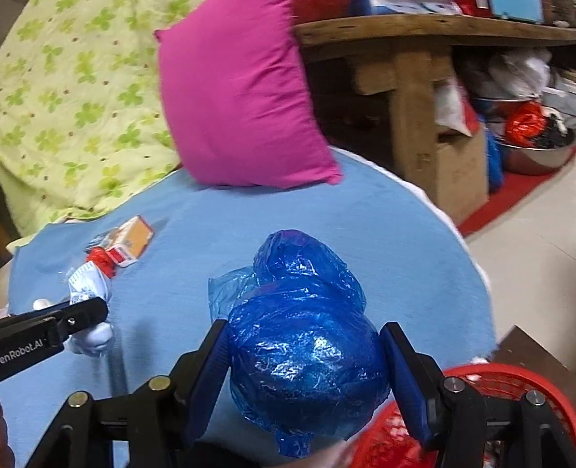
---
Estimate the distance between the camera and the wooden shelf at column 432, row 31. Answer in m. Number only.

0.422

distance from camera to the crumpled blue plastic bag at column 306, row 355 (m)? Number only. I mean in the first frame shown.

0.087

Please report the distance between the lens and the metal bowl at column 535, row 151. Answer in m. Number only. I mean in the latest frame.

0.824

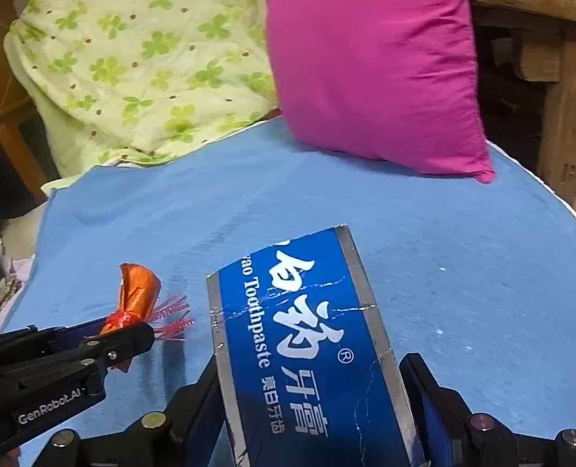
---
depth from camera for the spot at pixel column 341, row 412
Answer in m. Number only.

0.081

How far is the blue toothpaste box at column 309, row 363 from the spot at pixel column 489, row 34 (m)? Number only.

0.843

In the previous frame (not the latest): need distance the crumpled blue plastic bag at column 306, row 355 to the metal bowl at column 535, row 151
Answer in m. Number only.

1.262

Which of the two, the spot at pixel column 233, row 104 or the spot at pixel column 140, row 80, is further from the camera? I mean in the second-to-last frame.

spot at pixel column 140, row 80

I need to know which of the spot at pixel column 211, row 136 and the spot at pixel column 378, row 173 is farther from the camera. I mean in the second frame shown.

spot at pixel column 211, row 136

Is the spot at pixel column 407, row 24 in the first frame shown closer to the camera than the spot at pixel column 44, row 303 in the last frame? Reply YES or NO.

YES.

